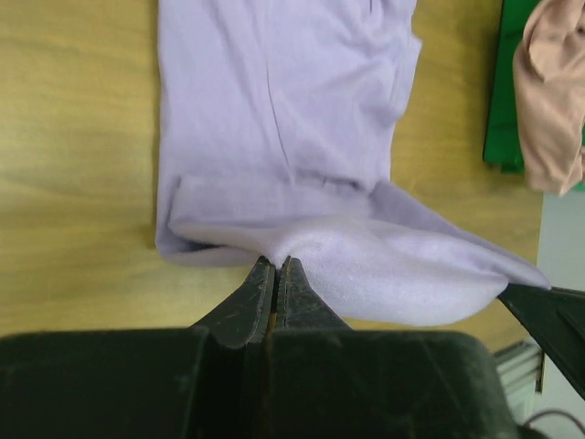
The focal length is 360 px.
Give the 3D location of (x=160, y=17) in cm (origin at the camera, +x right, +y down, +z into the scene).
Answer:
(-9.3, -14.3, 24.5)

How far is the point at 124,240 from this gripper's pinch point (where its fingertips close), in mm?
149

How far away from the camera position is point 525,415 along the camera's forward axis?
2.194 feet

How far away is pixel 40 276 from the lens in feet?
0.726

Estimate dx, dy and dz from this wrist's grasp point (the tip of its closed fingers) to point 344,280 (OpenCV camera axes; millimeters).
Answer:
(28, 9, 15)

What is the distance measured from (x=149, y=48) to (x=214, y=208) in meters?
0.118

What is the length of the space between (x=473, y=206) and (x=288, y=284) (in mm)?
470

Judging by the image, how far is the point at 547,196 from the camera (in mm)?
639

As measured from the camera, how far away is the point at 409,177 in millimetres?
415

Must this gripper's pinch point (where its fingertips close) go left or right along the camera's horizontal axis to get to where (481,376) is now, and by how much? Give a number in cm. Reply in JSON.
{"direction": "right", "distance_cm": 2.3}

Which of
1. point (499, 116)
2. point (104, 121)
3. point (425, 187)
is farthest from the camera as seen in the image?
point (499, 116)

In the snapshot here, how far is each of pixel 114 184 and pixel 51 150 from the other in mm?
40

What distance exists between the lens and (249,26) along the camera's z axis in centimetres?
28.4

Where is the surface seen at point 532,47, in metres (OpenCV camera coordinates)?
(0.268, -0.201, 0.400)

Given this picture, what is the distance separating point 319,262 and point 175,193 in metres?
0.144

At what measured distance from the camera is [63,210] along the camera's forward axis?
0.738 feet

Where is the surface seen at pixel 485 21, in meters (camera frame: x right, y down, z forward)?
(0.256, -0.272, 0.475)

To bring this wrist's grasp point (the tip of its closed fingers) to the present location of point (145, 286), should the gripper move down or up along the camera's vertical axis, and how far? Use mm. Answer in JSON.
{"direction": "down", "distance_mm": 29}

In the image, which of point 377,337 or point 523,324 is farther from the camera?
point 523,324

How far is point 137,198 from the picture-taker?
0.819ft

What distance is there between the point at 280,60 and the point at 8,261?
244 millimetres

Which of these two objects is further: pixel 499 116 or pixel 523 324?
pixel 499 116

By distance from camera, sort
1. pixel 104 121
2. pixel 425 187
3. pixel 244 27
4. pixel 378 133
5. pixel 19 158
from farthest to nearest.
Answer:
pixel 425 187 > pixel 378 133 > pixel 244 27 > pixel 104 121 > pixel 19 158

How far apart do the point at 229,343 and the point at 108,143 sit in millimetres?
218

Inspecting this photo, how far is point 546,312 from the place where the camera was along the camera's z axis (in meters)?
0.238

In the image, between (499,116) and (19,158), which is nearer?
(19,158)

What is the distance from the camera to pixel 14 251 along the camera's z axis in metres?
0.212
